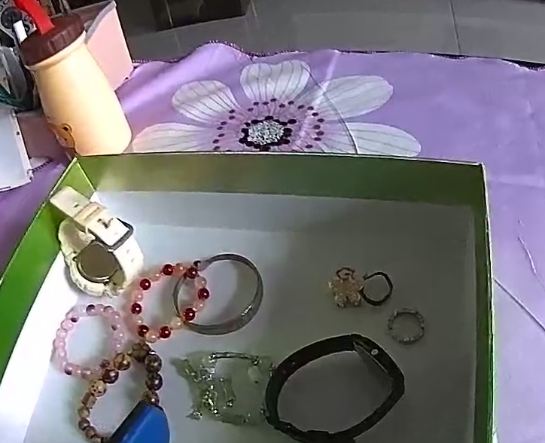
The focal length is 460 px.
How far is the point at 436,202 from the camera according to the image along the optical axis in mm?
261

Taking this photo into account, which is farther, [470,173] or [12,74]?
[12,74]

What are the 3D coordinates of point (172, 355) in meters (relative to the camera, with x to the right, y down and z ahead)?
(-0.064, 0.080, 0.275)

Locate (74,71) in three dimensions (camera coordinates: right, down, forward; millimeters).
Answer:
(-176, -130, 364)

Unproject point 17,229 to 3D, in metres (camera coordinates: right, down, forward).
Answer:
(-0.242, 0.001, 0.391)

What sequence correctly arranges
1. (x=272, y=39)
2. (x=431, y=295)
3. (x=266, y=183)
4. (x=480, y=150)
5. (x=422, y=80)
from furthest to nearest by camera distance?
(x=272, y=39), (x=422, y=80), (x=480, y=150), (x=266, y=183), (x=431, y=295)

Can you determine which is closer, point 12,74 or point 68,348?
point 68,348

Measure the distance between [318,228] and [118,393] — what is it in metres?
0.168

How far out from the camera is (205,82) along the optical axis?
48.6 cm

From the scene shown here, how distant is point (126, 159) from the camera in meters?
0.303

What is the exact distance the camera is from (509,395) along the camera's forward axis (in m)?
0.216

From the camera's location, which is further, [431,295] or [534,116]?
[534,116]

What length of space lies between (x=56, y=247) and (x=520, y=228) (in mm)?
323

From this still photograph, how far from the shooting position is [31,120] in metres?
0.412

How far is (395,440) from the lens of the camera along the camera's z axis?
213 mm

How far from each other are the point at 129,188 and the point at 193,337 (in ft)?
0.388

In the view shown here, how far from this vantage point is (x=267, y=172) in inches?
11.07

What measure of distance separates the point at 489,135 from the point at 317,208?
176 mm

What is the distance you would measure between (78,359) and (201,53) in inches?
13.96

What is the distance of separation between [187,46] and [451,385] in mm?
1591

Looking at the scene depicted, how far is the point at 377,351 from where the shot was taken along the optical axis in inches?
8.51

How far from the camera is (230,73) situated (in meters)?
0.489

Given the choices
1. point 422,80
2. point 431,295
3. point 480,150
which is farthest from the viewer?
point 422,80
